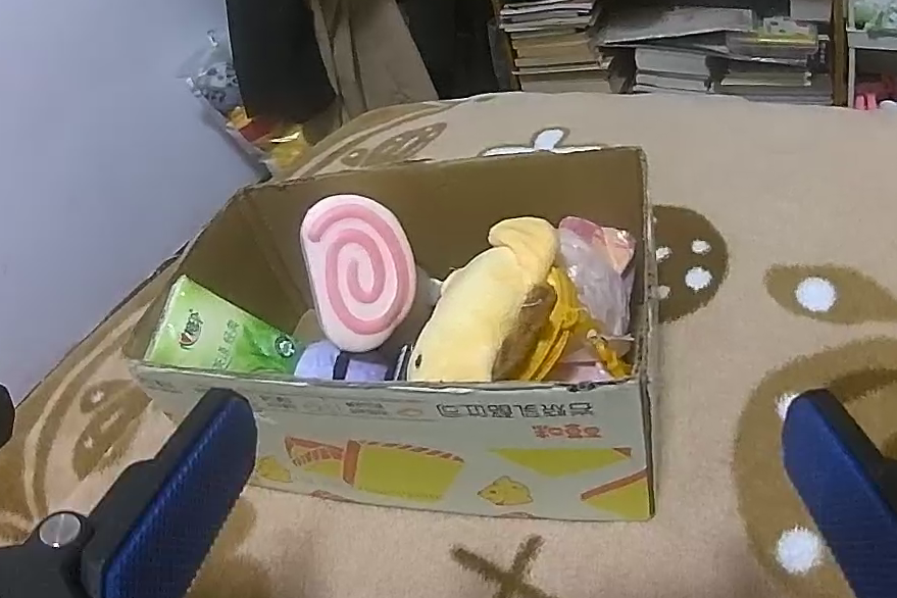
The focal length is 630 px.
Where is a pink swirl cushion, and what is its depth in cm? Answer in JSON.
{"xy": [359, 277], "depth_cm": 30.6}
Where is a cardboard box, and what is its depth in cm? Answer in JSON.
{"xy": [451, 455], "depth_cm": 24.1}
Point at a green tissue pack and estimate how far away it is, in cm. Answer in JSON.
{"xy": [211, 333], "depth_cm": 27.7}
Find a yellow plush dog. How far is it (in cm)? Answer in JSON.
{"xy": [492, 317], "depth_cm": 25.0}
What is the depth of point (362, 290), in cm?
30.5
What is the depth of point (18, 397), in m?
0.926
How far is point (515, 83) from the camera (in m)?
1.313
